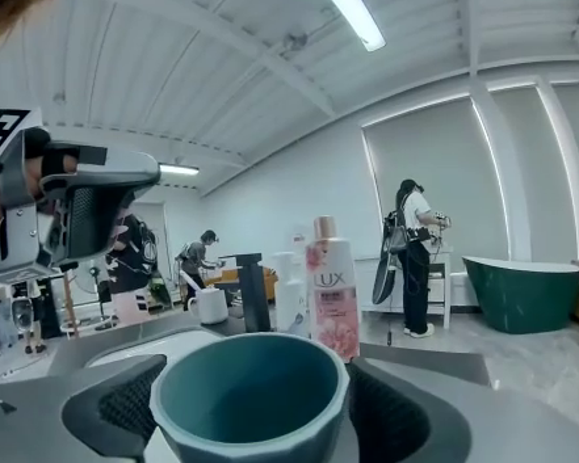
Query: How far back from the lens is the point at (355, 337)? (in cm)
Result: 26.5
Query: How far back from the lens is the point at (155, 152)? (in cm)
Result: 269.7
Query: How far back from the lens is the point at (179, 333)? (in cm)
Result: 43.9
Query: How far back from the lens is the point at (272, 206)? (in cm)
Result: 406.8
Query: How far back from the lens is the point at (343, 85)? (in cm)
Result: 255.6
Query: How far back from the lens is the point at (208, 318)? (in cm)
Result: 48.4
